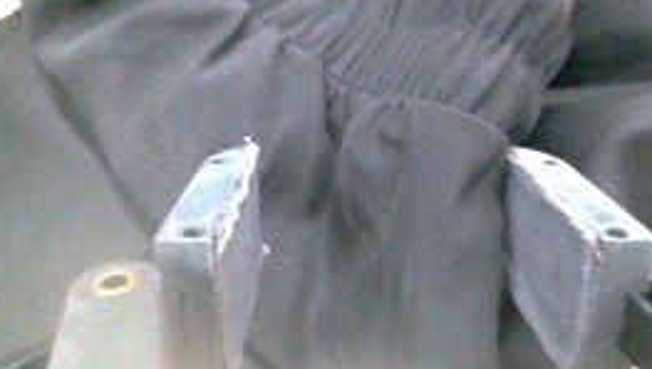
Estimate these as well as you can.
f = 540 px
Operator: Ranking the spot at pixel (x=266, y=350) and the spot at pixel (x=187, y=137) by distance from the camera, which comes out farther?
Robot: the spot at pixel (x=187, y=137)
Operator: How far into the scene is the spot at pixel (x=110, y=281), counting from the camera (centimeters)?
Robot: 6.7 cm
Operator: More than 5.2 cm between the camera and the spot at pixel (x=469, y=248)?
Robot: yes
